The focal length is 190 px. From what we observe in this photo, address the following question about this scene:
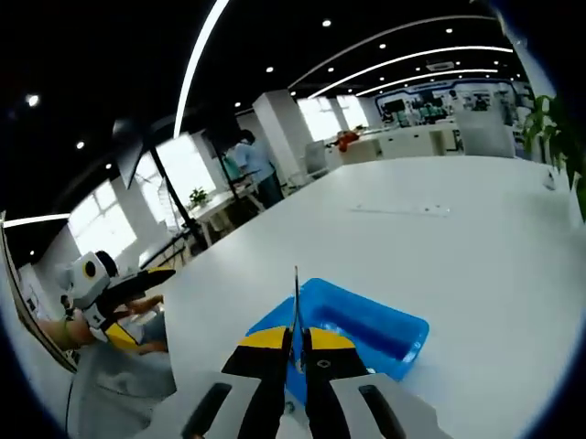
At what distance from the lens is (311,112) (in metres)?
4.413

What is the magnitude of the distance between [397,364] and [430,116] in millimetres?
5212

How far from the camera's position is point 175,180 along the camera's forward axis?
331.1cm

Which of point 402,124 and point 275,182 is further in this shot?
point 402,124

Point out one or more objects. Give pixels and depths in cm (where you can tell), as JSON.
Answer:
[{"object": "narrow blade", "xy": [296, 298]}, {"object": "blue tray", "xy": [389, 335], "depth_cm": 17.1}]

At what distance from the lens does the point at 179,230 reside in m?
0.698

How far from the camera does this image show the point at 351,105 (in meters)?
5.225

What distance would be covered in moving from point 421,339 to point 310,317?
158 mm

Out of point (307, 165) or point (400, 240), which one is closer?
point (400, 240)

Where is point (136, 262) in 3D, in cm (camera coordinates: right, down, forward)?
(-324.7, 59.1, 295.1)

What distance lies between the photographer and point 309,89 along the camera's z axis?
397.6 cm

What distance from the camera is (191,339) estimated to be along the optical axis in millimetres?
292

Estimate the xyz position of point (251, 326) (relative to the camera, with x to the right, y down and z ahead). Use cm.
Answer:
(-7.2, 15.2, 28.5)

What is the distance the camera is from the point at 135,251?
293.2 centimetres

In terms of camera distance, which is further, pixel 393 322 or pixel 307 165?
pixel 307 165

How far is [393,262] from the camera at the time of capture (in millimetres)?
290

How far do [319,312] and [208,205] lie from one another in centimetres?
244.9

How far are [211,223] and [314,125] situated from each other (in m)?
3.589
